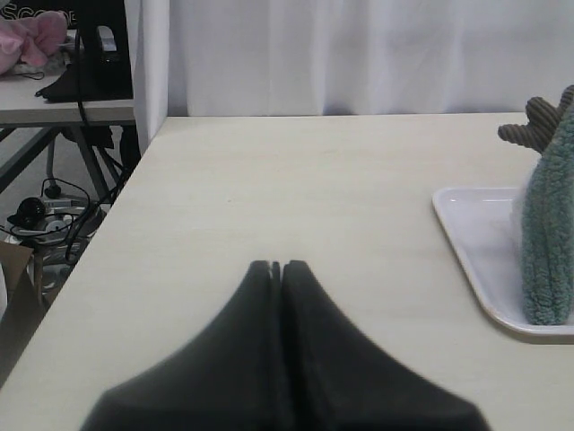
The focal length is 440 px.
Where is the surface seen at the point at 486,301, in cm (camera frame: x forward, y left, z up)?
(36.6, -16.5, -8.7)

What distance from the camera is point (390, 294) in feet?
1.250

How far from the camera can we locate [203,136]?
64.9 cm

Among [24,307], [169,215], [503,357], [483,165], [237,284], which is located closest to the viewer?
[503,357]

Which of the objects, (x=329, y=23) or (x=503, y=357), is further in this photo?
(x=329, y=23)

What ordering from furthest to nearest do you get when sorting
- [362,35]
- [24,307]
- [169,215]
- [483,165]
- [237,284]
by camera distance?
[24,307], [362,35], [483,165], [169,215], [237,284]

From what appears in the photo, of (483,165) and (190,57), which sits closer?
(483,165)

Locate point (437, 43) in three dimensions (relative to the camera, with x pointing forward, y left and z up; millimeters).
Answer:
(637, -217, 217)

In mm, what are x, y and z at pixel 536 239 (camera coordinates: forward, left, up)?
(342, -193, -34)

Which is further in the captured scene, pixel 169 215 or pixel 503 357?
pixel 169 215

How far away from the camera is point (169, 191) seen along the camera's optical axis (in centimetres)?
52.7

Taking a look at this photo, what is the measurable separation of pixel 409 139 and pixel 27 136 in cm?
109.7

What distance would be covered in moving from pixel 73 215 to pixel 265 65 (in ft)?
4.184

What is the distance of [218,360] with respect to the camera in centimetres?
6.8

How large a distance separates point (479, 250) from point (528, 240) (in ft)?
0.246

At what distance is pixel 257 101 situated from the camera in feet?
2.255

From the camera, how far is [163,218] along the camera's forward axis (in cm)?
48.4

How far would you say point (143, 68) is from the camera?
24.89 inches

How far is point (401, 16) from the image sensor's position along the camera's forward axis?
615 mm

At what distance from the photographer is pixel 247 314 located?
8.6 centimetres

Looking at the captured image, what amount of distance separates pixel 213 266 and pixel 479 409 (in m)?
0.243

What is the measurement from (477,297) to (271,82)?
43.1 centimetres

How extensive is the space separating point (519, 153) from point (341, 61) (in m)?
0.273
